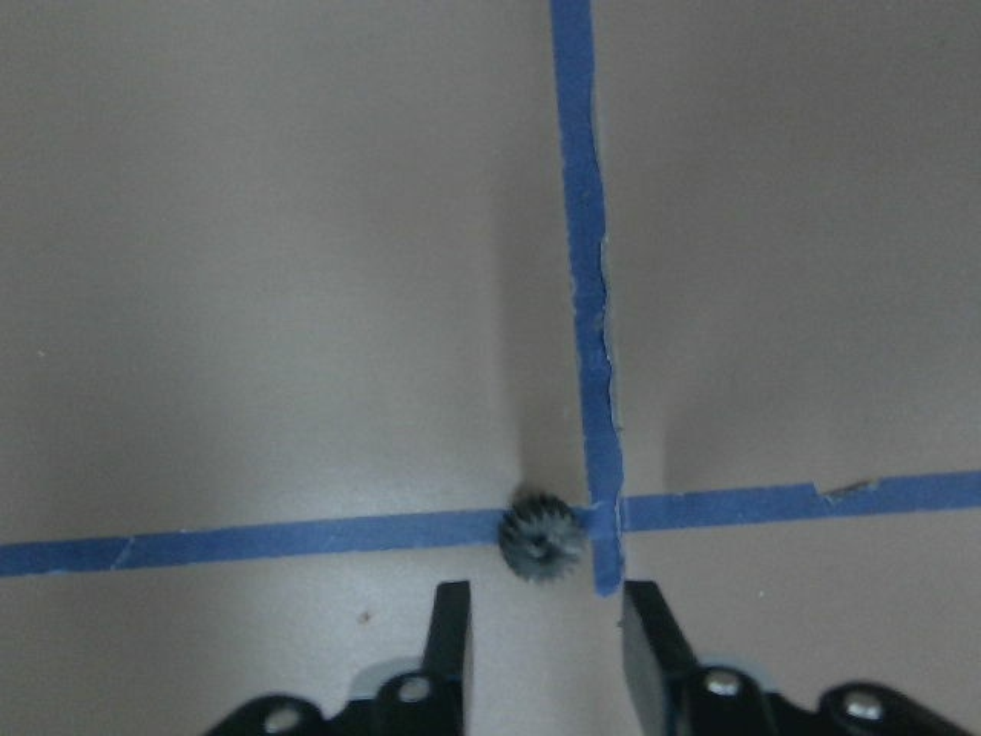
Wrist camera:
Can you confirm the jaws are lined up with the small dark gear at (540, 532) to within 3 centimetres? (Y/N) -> Y
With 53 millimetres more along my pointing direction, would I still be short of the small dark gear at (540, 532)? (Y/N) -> N
